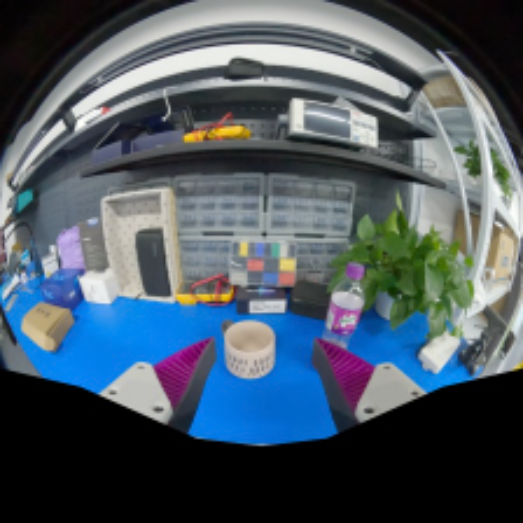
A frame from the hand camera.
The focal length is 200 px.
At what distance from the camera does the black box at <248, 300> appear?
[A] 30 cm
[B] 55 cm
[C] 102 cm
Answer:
B
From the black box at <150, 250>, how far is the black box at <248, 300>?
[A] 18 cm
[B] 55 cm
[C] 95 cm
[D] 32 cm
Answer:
D
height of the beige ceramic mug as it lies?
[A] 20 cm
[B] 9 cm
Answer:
B
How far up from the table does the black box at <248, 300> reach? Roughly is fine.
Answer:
5 cm
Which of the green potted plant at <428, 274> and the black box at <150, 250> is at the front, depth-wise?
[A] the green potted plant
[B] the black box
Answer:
A
